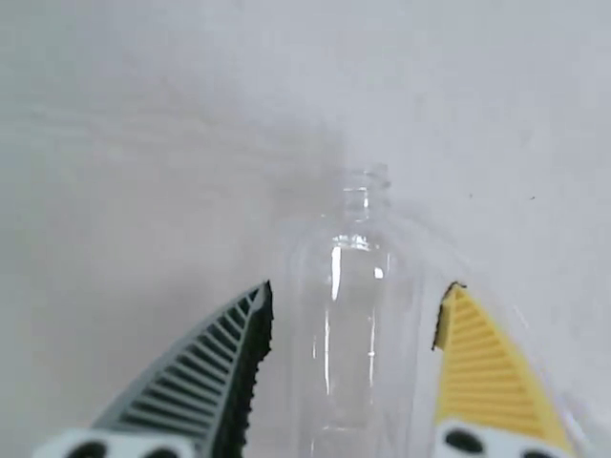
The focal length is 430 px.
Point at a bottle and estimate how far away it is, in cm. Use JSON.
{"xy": [353, 272], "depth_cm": 15.3}
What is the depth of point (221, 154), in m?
0.15
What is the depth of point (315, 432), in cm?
17.2
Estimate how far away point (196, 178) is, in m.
0.15
